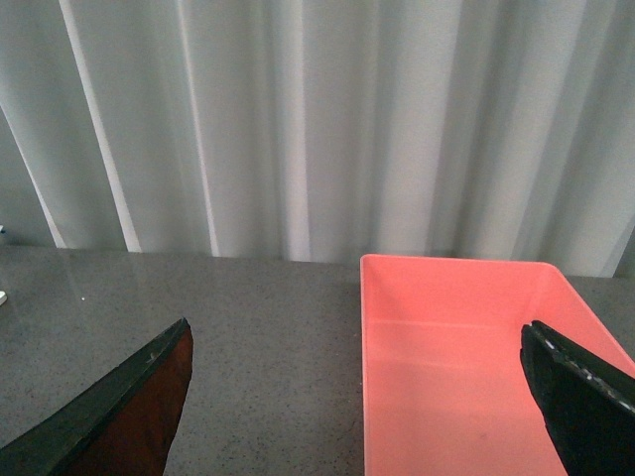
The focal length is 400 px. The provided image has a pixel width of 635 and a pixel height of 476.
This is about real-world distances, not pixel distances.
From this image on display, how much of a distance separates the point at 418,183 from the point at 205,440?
0.446 meters

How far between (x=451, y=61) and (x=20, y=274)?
2.436ft

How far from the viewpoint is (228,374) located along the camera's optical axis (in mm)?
464

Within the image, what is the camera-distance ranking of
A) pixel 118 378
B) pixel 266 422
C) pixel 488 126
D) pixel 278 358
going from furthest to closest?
pixel 488 126 → pixel 278 358 → pixel 266 422 → pixel 118 378

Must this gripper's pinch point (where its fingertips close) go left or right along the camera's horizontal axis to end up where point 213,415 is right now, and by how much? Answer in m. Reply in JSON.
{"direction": "left", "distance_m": 0.118}

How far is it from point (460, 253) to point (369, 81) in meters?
0.330

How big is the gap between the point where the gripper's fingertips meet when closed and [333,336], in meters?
0.430

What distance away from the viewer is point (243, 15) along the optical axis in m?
0.530

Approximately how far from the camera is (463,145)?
59.0 centimetres

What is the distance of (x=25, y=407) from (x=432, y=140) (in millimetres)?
600

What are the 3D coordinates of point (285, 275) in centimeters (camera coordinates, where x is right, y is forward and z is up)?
(-5.3, 64.4, -5.2)

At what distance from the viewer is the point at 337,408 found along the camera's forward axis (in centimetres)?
42.3

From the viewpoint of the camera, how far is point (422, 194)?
61.1 cm

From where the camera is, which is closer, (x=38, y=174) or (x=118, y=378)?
(x=118, y=378)

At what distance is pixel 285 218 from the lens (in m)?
0.665

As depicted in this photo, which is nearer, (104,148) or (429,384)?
(429,384)

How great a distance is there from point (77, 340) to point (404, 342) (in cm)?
42.6

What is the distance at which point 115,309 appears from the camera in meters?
0.571

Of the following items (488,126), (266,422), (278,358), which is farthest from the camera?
(488,126)

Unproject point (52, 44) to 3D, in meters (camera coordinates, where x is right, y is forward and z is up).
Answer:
(-0.386, 0.568, 0.289)

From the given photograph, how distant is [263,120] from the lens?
0.602 m

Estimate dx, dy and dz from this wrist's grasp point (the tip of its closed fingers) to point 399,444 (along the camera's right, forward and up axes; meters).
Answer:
(0.072, 0.284, -0.175)

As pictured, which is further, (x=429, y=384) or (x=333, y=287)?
(x=333, y=287)

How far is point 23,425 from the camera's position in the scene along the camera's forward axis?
1.337 ft

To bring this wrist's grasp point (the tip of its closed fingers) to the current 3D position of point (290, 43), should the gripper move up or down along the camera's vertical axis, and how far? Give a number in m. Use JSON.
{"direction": "up", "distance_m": 0.287}

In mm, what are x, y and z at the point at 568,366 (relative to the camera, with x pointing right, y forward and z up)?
(53, 82, -26)

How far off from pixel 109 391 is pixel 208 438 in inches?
14.51
